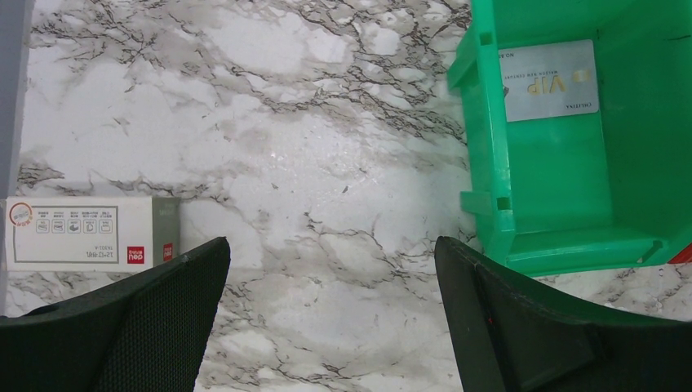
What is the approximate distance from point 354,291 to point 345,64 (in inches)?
6.88

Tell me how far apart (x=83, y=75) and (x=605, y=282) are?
0.441m

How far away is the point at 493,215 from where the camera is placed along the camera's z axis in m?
0.192

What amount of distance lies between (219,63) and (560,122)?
0.265 m

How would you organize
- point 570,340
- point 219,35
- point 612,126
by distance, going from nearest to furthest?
1. point 570,340
2. point 612,126
3. point 219,35

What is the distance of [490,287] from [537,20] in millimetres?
214

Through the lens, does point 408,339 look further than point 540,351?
Yes

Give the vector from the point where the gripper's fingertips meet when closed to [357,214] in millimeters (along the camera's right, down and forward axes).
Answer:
(14, -8, 124)

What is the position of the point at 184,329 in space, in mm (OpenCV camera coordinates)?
(-50, 39, 106)

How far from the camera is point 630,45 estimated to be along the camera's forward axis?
22.4 centimetres

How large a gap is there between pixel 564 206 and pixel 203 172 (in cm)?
27.8

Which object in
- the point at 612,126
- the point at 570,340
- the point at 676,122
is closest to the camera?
the point at 570,340

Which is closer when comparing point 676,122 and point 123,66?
point 676,122

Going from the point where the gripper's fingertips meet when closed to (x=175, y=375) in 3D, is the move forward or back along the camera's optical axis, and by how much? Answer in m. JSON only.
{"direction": "back", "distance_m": 0.047}

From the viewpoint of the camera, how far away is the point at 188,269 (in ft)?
0.361

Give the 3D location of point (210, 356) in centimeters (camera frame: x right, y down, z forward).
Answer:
(-11.2, 12.5, 28.3)

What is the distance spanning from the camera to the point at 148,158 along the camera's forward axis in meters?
0.283

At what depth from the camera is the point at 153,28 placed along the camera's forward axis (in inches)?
11.09

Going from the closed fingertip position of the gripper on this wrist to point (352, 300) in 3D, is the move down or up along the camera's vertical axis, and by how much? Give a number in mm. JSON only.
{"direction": "down", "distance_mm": 59}

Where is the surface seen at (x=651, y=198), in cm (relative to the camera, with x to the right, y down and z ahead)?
(19.2, -0.1, 22.2)

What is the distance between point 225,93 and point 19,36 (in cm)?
18.1

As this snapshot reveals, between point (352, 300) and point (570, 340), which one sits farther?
point (352, 300)

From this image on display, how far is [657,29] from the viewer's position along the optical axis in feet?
0.667

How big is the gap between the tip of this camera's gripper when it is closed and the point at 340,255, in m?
0.128

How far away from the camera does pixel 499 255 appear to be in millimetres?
212

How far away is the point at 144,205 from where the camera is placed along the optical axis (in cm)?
24.8

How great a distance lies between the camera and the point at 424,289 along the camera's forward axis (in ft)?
0.888
